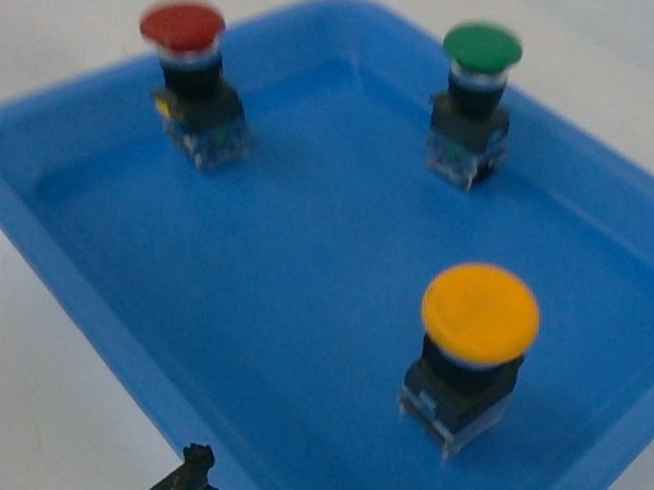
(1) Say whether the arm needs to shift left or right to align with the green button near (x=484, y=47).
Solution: Right
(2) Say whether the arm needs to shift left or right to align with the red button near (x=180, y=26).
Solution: Left
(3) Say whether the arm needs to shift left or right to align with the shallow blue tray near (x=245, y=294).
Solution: Left
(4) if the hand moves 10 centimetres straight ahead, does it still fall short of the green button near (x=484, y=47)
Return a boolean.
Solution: True
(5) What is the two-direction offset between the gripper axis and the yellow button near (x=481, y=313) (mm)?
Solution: 8 millimetres to the right, 26 millimetres down
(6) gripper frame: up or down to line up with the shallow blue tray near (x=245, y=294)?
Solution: Down
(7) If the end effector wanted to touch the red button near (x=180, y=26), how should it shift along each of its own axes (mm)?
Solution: 122 millimetres to the left, 46 millimetres up, 245 millimetres forward
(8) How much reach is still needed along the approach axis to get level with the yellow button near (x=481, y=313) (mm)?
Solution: 103 millimetres
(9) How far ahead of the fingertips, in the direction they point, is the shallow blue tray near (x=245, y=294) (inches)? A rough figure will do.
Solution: 7 inches
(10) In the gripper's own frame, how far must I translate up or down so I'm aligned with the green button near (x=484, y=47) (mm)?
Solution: 36 millimetres up
